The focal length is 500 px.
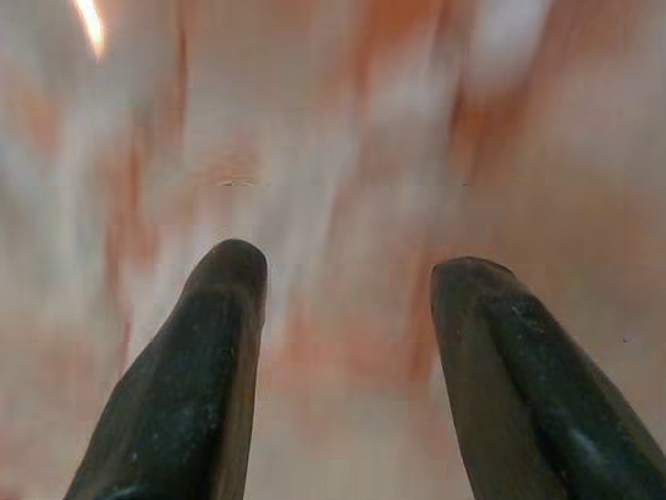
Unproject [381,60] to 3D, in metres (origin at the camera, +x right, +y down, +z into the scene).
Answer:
(0.014, -0.056, 0.146)

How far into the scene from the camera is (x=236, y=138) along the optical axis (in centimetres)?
18.0

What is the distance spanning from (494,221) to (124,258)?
0.598 ft

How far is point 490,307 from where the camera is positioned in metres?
0.075

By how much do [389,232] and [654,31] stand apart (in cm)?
9.9

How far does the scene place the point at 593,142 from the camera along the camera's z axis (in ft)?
0.481

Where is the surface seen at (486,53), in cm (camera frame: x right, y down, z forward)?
(4.3, -5.5, 13.8)

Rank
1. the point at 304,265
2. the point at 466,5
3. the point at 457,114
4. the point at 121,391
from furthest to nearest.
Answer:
the point at 304,265
the point at 457,114
the point at 466,5
the point at 121,391

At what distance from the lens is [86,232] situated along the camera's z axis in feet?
0.809

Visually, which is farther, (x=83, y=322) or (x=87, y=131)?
(x=83, y=322)

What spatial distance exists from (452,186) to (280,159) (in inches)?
2.43

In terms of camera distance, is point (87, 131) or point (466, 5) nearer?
point (466, 5)

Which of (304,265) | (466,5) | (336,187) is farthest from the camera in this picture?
(304,265)

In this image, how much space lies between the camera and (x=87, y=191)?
8.85 inches

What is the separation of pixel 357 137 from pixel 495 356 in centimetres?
11.0

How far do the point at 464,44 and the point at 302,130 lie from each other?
0.059m

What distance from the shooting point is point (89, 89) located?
184 millimetres

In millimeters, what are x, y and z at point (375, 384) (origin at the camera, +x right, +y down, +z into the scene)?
(22, 69, 256)

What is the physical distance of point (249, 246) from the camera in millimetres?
105

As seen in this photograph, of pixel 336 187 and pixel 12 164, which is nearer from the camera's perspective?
pixel 336 187

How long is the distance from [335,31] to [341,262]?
0.092 m

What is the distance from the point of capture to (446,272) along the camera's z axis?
96 mm

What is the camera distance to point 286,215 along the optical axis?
197mm
